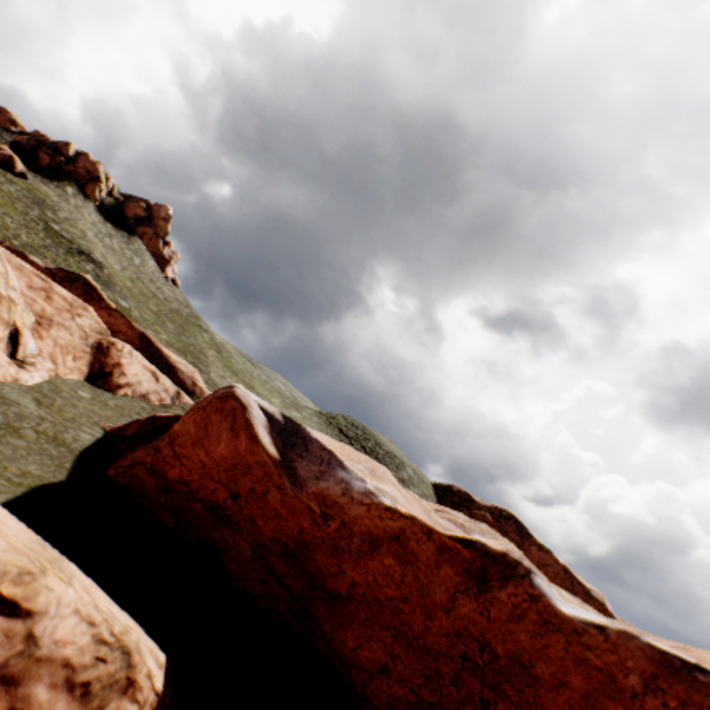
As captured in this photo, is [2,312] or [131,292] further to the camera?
[131,292]

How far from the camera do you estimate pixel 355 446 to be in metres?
60.0

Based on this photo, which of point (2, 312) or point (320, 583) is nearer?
point (320, 583)

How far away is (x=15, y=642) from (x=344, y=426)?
185 ft

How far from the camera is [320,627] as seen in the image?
16.9m

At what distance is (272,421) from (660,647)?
1299cm

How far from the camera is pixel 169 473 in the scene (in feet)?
63.7

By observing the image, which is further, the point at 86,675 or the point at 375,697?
the point at 375,697

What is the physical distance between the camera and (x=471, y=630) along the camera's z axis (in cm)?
1467

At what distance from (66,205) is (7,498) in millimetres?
53894

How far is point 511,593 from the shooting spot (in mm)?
14188

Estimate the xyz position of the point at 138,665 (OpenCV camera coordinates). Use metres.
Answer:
(-4.12, 5.91, 10.31)

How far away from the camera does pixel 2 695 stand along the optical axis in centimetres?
842

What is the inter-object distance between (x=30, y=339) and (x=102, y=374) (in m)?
4.57

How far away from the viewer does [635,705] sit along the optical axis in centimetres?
1217

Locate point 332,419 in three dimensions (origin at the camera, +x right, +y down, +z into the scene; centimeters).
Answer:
(-275, 793, 6577)

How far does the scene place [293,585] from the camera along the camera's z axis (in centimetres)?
1761

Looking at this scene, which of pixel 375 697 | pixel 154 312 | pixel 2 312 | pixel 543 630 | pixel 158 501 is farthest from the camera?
pixel 154 312

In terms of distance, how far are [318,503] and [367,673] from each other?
5.11 m

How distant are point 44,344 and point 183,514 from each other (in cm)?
1237

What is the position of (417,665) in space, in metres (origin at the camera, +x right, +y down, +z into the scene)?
(1.81, 8.93, 15.52)

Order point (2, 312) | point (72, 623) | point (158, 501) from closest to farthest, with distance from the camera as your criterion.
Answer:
1. point (72, 623)
2. point (158, 501)
3. point (2, 312)

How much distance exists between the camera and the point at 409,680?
1560 centimetres
